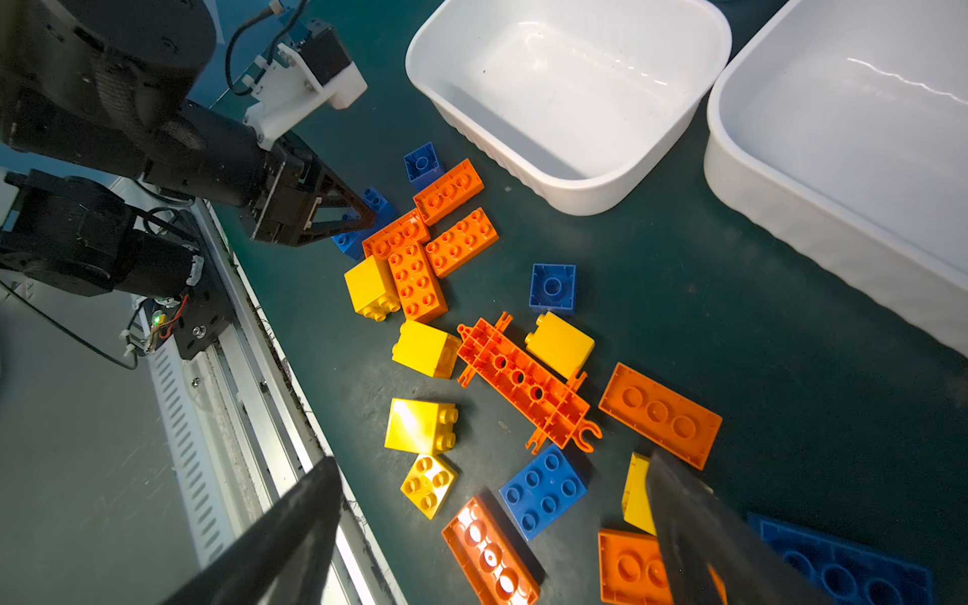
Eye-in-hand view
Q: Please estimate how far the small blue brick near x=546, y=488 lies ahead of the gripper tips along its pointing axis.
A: About 2.9 inches
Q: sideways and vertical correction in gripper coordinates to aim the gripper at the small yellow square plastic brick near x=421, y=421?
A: 1.7 inches left, then 4.1 inches down
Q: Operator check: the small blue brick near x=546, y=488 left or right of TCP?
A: Right
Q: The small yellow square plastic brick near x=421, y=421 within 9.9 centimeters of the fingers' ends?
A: No
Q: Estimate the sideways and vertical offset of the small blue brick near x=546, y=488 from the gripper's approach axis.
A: 1.6 inches right, then 4.7 inches down
